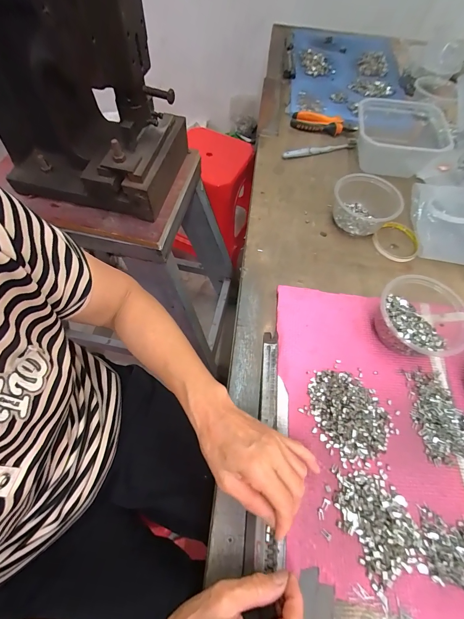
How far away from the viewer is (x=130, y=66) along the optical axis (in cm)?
40.9

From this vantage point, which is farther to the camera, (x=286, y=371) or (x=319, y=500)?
(x=286, y=371)

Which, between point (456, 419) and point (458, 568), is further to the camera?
point (456, 419)

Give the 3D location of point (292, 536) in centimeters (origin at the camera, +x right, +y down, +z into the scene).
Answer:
(6.4, 24.0, 30.3)

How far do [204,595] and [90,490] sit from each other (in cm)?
22.1

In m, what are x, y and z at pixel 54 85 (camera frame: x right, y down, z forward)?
(-0.266, -0.335, 0.430)

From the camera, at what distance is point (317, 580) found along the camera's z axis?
11.26 inches

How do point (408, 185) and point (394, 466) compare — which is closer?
point (394, 466)

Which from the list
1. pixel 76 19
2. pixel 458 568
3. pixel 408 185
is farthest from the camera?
pixel 408 185

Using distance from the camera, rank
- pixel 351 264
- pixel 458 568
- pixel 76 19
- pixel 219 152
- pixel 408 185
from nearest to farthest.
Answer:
pixel 458 568
pixel 76 19
pixel 351 264
pixel 408 185
pixel 219 152

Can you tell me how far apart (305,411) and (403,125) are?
71.0 cm

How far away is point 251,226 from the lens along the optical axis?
20.76 inches

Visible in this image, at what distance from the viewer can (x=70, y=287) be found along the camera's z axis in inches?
11.22

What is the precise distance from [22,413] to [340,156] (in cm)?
71.5

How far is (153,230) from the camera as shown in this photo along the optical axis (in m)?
0.56

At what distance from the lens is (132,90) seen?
1.452 feet

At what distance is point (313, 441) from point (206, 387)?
0.15m

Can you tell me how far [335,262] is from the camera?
497 mm

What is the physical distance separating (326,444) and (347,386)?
75 mm

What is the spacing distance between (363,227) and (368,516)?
433mm

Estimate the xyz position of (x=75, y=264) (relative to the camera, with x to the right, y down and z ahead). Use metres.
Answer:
(-0.159, -0.045, 0.292)

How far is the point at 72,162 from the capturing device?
0.54 m

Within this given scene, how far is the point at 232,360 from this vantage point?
0.40 m
